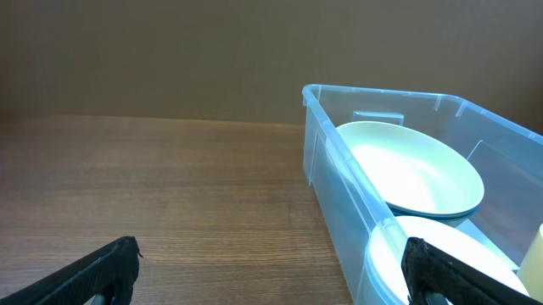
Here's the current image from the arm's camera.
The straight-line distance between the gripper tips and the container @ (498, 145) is 42.6 cm.
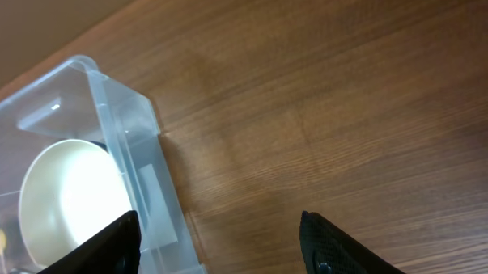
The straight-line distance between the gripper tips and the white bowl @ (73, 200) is 40.7 cm.
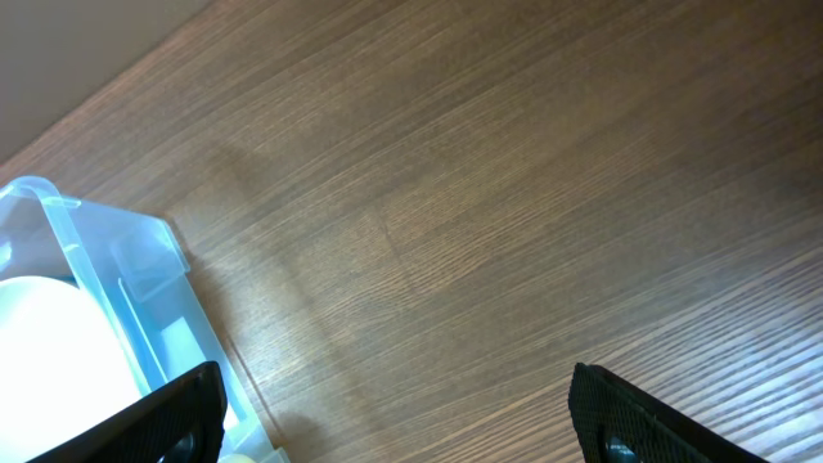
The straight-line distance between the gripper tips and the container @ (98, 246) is 34.2 cm.
